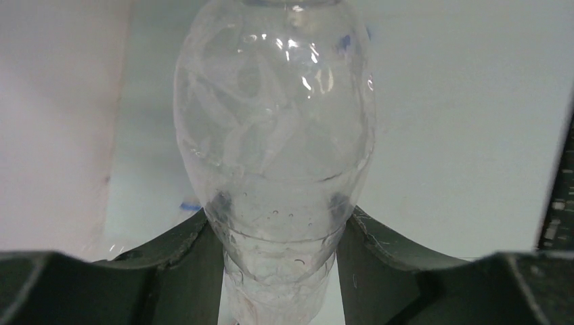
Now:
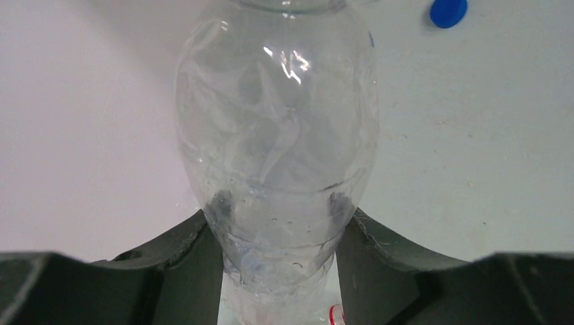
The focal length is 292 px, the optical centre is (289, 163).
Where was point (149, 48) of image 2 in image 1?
[39, 67]
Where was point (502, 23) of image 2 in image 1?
[394, 49]
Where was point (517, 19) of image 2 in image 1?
[403, 47]
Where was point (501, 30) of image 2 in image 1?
[394, 53]
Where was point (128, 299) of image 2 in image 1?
on the gripper
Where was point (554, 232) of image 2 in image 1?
[450, 193]
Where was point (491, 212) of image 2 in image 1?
[408, 188]
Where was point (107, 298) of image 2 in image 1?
on the gripper
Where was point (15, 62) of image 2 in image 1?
out of view
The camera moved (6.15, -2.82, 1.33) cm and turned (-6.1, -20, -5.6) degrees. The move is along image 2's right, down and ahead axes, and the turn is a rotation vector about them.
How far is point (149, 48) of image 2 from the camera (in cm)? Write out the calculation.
Match in image 1: (39, 67)
Lens distortion: small
Corrected for the turn = (39, 67) rotated by (6.1, 20, 5.6) degrees = (183, 37)
Shift in x = 183 - 149 = 34 px
Pixels from centre = 183 - 289 = -106 px
Depth = (focal length * move right - pixels from centre * move ahead) / shift = (292 * 6.15 - (-106) * 1.33) / 34 = (1795.8 - (-140.98)) / 34 = 1936.78 / 34 = 57.0 cm
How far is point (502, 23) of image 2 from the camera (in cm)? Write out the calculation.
Match in image 1: (394, 49)
Lens distortion: small
Corrected for the turn = (394, 49) rotated by (6.1, 20, 5.6) degrees = (560, -2)
Shift in x = 560 - 502 = 58 px
Pixels from centre = 560 - 289 = 271 px
Depth = (focal length * move right - pixels from centre * move ahead) / shift = (292 * 6.15 - 271 * 1.33) / 58 = (1795.8 - 360.43) / 58 = 1435.37 / 58 = 24.7 cm
